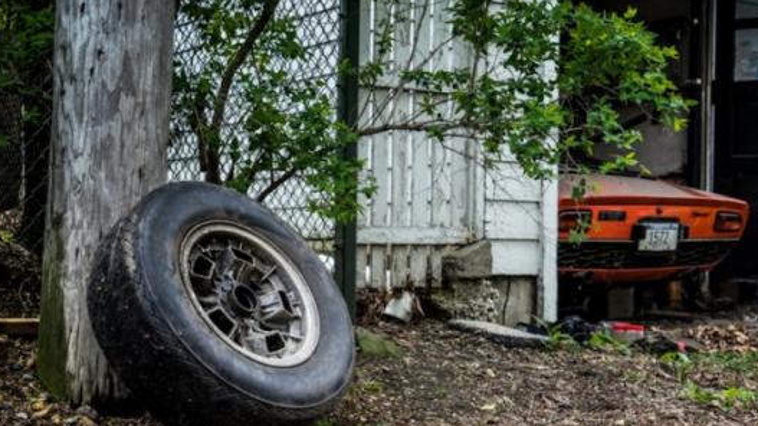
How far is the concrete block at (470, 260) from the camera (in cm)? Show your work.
Endpoints: (441, 260), (492, 260)
Actual size ≈ 34.6 cm
Apparent size = 492 − 441 = 51 px
Focal length ≈ 910 px
Depth = focal length × actual size ÷ apparent size = 910 × 34.6 ÷ 51 = 617.4 cm
